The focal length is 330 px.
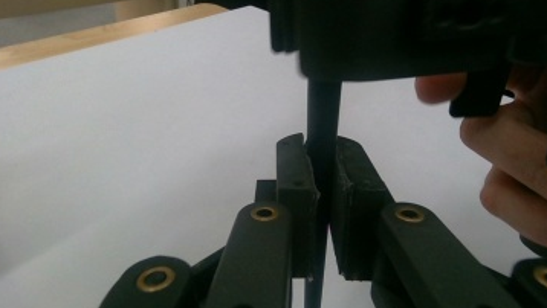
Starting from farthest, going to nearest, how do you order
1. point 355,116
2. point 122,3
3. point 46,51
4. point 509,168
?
point 122,3 > point 46,51 > point 355,116 > point 509,168

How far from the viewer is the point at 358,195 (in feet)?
0.258

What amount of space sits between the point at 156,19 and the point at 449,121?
1.492ft

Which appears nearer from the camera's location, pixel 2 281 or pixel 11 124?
pixel 2 281

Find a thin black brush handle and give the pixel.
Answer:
(321, 176)

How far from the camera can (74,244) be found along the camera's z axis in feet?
0.634

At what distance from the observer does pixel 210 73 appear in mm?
372

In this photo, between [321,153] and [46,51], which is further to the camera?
[46,51]

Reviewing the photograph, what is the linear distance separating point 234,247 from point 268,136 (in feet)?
0.770

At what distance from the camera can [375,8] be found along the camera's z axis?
0.058m

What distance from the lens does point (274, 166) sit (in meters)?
0.266

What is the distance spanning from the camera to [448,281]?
2.12 inches

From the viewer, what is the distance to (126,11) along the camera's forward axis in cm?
200.8

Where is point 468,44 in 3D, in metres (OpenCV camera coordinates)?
(0.038, -0.021, 0.064)

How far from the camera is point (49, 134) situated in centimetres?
26.5

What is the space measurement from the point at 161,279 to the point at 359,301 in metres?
0.156

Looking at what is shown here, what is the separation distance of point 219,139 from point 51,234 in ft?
0.445

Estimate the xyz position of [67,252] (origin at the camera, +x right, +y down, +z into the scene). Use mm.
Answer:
(-116, 56, 189)
